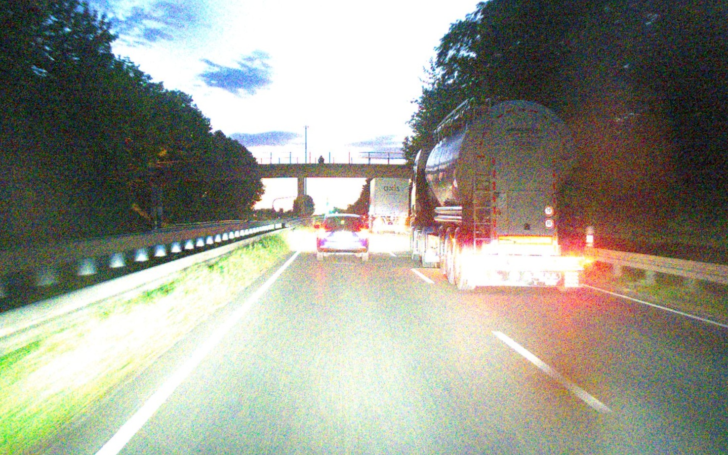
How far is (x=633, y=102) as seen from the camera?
84.7 feet

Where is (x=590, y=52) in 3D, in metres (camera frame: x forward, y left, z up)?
(25.03, -7.11, 5.24)

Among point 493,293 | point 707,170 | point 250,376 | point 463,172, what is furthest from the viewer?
point 707,170

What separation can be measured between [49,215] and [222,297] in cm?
3911

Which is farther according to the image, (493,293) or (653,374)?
(493,293)

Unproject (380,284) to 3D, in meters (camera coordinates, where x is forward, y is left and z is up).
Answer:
(16.84, -0.33, -1.14)

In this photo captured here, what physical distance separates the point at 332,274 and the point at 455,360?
36.5ft

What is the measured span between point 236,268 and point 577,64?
15.2m

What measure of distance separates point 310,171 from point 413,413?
68.9 m

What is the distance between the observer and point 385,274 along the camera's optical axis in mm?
19445

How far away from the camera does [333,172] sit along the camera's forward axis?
2930 inches

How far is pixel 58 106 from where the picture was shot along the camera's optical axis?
40.5 metres

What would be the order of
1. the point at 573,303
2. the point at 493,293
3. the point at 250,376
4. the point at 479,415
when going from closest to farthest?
the point at 479,415 < the point at 250,376 < the point at 573,303 < the point at 493,293

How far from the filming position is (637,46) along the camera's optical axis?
76.8ft

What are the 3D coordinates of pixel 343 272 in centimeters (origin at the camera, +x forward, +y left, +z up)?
(1962, 51, -107)

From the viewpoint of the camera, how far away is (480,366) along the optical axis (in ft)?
26.1

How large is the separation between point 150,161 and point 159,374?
6452cm

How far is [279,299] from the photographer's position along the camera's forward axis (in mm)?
13749

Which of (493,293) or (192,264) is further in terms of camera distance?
(493,293)

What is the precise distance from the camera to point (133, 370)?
24.3 ft

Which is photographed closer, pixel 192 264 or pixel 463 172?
pixel 192 264

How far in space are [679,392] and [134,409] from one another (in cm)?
454

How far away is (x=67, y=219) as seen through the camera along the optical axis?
52222 millimetres
